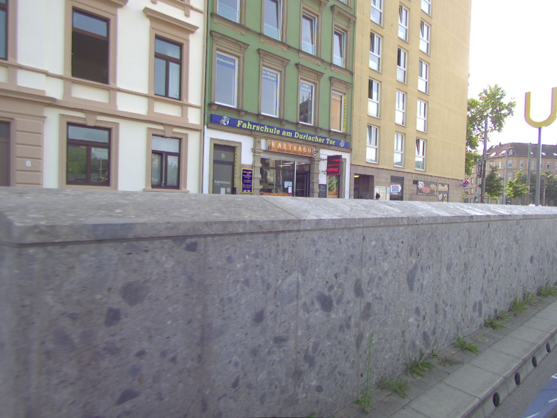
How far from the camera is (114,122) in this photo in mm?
11683

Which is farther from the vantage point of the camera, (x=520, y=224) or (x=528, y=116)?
(x=528, y=116)

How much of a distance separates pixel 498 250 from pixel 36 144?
11715mm

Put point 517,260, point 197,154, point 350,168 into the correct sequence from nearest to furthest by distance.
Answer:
point 517,260
point 197,154
point 350,168

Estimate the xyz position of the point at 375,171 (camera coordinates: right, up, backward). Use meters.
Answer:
(5.95, 2.20, -21.06)

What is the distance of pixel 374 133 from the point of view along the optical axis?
2281 cm

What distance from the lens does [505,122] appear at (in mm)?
44204

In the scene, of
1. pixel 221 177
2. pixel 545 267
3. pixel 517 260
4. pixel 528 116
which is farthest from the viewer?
pixel 221 177

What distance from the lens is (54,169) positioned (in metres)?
10.7

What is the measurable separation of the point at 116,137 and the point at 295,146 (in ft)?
26.1

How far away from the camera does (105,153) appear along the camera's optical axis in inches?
462

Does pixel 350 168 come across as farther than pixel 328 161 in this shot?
Yes

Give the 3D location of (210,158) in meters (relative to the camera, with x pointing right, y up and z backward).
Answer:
(-2.76, 1.98, -14.06)

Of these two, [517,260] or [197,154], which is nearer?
[517,260]

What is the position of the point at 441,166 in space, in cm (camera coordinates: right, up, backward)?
(1262, 315, -2641)

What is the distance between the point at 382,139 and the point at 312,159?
5983 millimetres

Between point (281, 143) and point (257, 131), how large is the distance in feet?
4.68

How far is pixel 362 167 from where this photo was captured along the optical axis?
66.4 ft

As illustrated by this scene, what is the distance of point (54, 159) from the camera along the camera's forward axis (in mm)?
10711

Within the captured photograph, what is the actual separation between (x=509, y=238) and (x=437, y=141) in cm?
2404

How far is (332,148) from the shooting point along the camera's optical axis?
18637mm

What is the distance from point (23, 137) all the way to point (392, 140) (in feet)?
62.5

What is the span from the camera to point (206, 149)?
13.9m
